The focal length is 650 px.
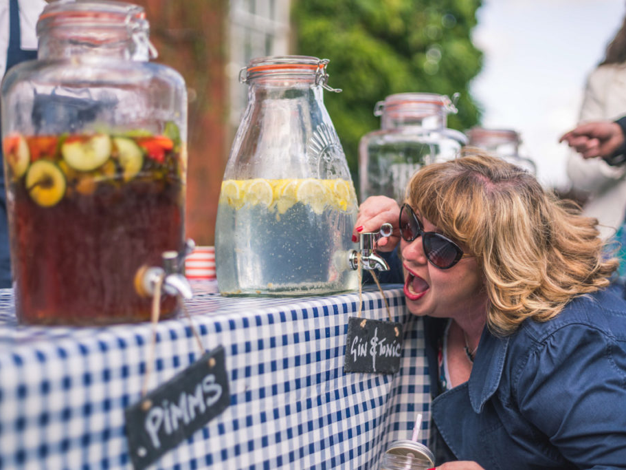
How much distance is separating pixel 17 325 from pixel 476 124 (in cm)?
944

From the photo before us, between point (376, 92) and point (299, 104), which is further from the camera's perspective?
point (376, 92)

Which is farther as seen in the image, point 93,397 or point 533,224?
point 533,224

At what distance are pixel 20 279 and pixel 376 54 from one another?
7766 millimetres

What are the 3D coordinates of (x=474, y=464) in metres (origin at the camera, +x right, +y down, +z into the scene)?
(0.32, 0.46, 1.29)

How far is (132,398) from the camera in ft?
2.78

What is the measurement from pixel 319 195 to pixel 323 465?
1.65 feet

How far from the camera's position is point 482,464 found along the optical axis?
54.5 inches

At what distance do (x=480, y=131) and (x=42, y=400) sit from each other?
81.0 inches

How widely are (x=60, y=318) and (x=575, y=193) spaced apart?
2310mm

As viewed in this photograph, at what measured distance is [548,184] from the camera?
1.61 metres

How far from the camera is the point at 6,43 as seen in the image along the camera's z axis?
1.67 meters

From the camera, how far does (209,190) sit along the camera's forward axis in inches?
265

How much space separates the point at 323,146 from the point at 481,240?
390mm

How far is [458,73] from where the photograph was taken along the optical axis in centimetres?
942

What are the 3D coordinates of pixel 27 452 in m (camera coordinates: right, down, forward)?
(-0.33, 0.25, 0.75)

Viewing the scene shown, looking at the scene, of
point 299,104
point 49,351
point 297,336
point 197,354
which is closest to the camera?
point 49,351

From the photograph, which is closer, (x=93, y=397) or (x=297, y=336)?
(x=93, y=397)

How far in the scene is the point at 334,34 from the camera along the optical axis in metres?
8.06

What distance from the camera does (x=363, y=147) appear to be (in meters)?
2.17

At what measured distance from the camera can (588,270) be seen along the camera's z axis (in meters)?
1.48

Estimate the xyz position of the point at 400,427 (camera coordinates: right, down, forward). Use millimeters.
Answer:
(202, 444, 1501)

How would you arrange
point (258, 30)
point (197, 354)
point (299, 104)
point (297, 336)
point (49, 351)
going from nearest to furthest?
point (49, 351) < point (197, 354) < point (297, 336) < point (299, 104) < point (258, 30)
